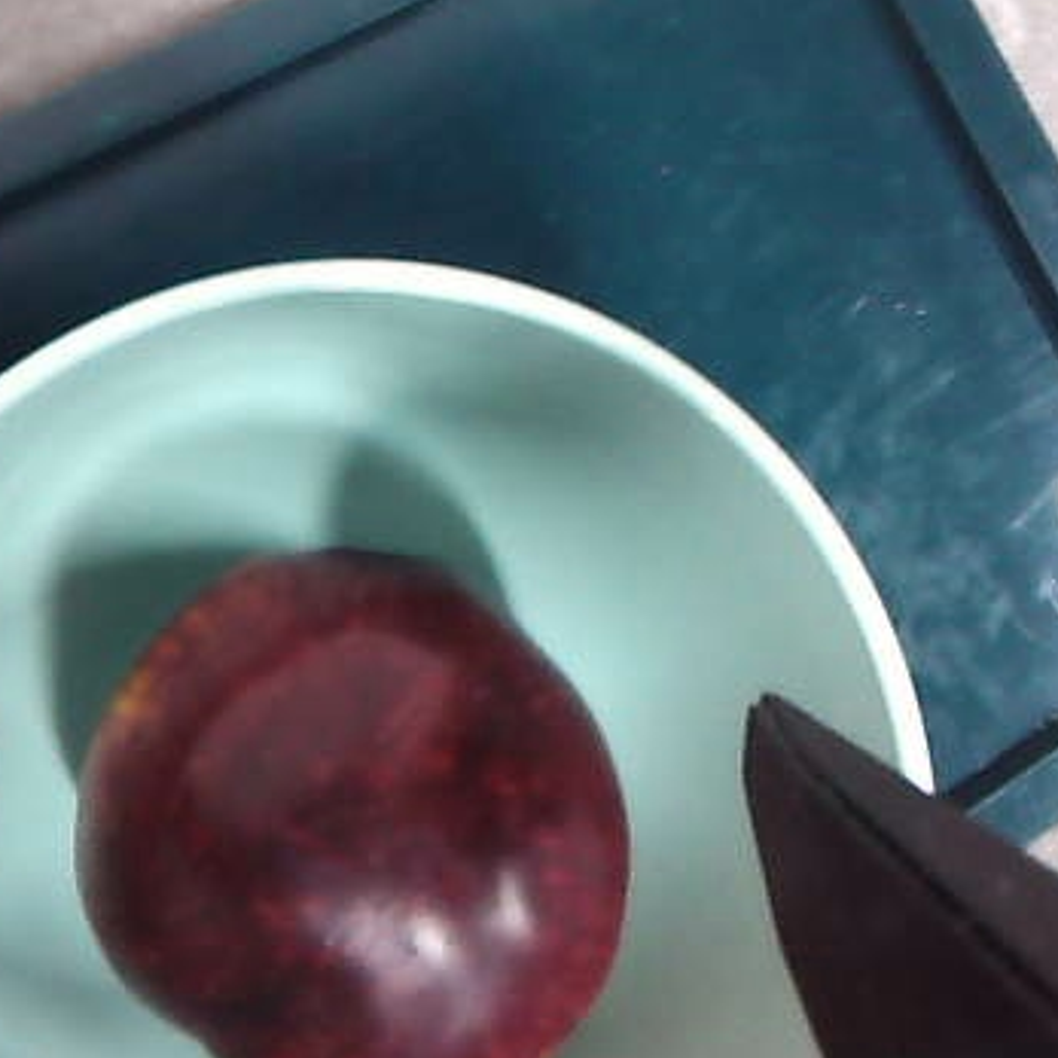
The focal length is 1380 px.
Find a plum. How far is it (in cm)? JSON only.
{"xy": [358, 830], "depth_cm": 13.6}
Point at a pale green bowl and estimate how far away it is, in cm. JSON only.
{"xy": [708, 504], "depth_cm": 16.3}
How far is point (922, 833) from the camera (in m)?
0.095
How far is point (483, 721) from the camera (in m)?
0.146
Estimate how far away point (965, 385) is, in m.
0.218
